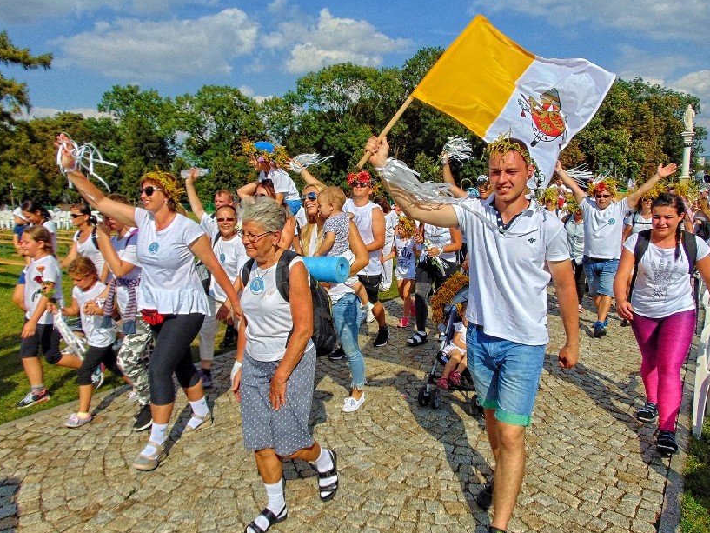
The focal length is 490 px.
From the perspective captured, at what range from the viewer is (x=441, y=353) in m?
5.13

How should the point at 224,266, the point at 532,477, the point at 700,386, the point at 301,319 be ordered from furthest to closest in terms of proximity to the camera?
1. the point at 224,266
2. the point at 700,386
3. the point at 532,477
4. the point at 301,319

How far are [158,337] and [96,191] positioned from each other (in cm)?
126

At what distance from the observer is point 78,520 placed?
3291mm

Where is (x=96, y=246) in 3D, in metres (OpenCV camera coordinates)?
(-3.07, -0.24, 5.81)

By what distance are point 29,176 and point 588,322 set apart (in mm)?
27289

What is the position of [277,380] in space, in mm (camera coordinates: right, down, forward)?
(-468, 688, 2976)

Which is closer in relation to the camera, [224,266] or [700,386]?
[700,386]

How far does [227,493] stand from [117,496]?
0.79m

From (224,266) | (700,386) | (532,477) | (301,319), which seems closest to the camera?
(301,319)

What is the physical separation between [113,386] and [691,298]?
5.96 meters

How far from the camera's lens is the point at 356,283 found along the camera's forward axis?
4.97 meters

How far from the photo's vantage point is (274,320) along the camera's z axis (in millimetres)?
3029

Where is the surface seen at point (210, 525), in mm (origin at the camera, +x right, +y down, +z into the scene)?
(-945, 1695, 3220)

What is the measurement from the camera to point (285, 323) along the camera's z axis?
3.04 m

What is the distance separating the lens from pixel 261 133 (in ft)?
174

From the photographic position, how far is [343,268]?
3.26 metres

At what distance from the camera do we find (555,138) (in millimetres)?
3659

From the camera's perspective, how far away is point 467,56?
3.78 m

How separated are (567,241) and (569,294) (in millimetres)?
320

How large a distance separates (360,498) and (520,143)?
2611 mm

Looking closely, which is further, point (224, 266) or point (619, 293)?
point (224, 266)

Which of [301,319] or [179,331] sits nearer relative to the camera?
[301,319]
